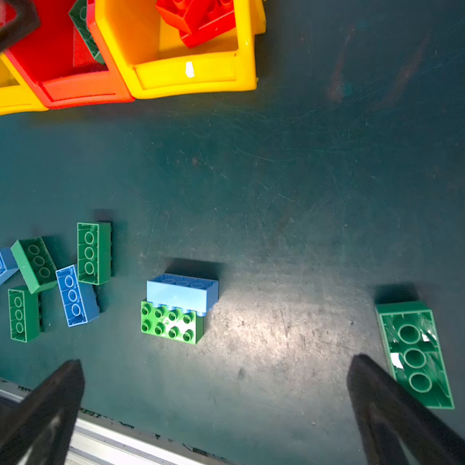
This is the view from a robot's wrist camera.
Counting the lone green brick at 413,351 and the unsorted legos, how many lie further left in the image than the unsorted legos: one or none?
none
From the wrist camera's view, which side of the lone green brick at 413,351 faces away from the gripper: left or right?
right
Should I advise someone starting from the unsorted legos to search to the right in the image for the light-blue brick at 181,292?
yes
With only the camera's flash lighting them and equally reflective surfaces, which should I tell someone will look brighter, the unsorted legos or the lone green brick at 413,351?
the lone green brick
